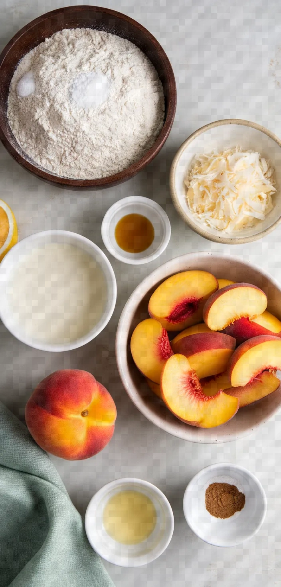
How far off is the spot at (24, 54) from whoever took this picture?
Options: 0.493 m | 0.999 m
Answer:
0.493 m
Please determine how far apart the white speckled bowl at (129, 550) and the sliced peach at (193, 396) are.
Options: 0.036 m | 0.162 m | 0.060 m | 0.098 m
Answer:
0.162 m
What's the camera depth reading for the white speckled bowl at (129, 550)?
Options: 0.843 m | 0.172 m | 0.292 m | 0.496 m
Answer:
0.496 m
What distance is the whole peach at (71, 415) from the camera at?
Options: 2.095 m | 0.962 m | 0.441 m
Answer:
0.441 m
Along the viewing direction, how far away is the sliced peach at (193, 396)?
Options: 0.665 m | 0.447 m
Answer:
0.447 m
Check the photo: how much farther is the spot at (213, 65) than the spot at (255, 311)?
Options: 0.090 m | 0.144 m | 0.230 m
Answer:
0.090 m
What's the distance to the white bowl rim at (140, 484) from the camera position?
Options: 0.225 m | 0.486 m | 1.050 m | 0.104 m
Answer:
0.486 m
